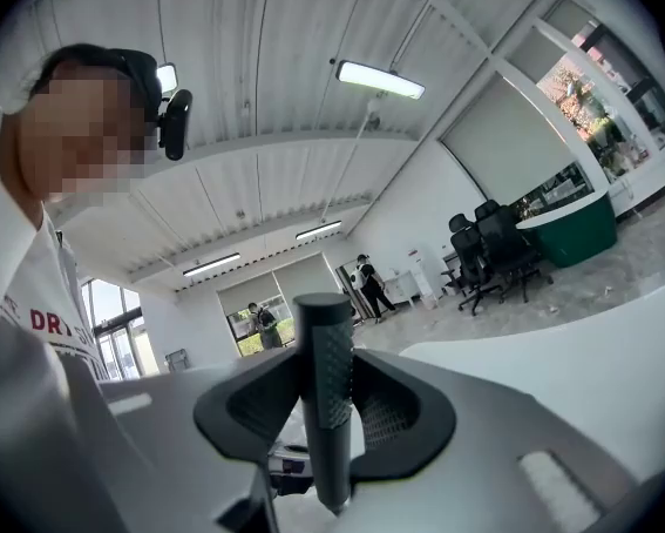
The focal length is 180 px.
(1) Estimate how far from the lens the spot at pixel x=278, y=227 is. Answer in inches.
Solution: 131.6 in
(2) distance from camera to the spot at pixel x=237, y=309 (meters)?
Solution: 4.100 m
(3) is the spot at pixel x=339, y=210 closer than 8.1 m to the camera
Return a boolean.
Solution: true
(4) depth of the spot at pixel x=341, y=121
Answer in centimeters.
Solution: 185.2 cm
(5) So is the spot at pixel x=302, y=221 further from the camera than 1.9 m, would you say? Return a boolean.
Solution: true
